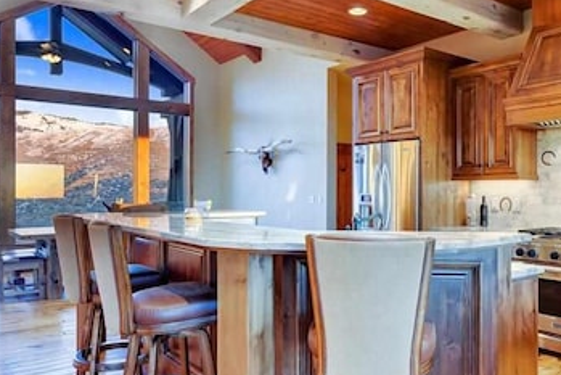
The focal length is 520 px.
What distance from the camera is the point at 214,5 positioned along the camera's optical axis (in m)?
4.04

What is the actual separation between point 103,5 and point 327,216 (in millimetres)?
3830

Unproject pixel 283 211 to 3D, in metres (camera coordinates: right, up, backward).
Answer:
(0.07, -0.36, -7.68)

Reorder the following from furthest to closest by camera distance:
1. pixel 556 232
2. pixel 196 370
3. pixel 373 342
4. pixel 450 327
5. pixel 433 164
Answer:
pixel 433 164 → pixel 556 232 → pixel 196 370 → pixel 450 327 → pixel 373 342

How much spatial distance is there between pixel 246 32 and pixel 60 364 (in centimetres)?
314

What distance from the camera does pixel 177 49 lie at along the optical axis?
9183 millimetres

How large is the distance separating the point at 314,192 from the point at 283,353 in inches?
198

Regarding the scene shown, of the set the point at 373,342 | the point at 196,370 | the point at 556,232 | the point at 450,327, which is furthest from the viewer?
the point at 556,232

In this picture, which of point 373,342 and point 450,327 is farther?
point 450,327

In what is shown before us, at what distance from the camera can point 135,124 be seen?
8859 mm

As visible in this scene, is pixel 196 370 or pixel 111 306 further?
pixel 196 370

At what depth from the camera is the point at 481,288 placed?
199cm

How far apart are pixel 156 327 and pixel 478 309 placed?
4.35 feet

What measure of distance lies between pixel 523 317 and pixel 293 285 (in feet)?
3.32

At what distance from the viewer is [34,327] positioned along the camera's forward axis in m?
4.80

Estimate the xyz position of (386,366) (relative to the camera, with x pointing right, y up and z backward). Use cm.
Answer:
(34, -56, -160)

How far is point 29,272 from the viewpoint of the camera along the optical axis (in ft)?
22.1

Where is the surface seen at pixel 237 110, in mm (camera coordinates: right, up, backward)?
(-723, 1336, -9053)

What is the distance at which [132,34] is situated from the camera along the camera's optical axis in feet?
28.8

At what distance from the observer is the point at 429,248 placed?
1575 mm

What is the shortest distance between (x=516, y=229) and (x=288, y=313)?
118 inches

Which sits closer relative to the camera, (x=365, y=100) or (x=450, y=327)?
(x=450, y=327)

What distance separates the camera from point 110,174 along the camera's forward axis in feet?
28.6
